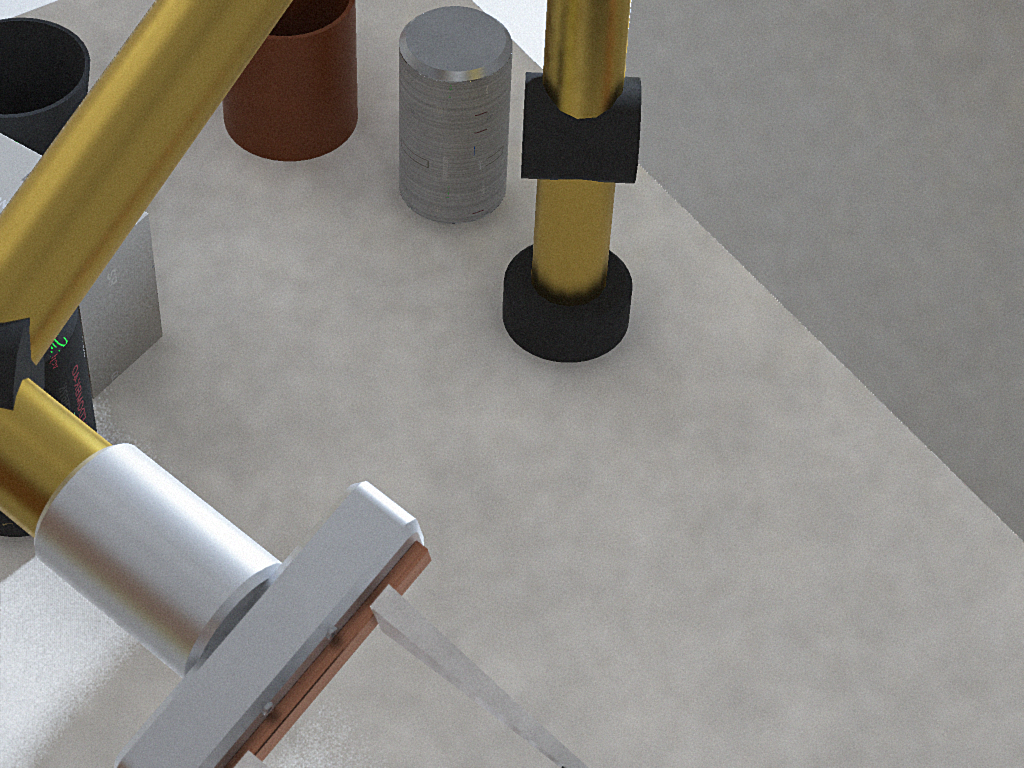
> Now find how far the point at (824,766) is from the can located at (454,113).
0.43 m.
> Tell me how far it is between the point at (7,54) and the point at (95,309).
0.23 m.
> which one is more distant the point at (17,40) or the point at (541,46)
The point at (541,46).
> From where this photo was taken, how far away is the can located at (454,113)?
1.33 m.
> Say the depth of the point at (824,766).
1.16 m.
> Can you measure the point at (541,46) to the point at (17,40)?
1.46 m.
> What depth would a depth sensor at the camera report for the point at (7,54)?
1.41 m.
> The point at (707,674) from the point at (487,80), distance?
0.37 m.
